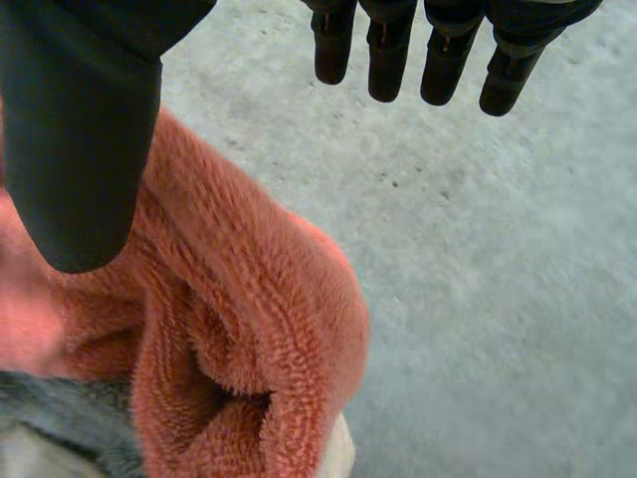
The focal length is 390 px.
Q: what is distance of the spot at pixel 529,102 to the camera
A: 54.1 cm
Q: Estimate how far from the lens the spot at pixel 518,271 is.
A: 58.3 cm
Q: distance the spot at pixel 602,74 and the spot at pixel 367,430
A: 63.7 cm
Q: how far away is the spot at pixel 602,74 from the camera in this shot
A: 52.5 cm
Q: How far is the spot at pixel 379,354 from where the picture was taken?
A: 62.8 cm
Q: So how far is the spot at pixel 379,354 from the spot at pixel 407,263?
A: 15.5 cm
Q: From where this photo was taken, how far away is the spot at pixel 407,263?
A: 59.8 cm
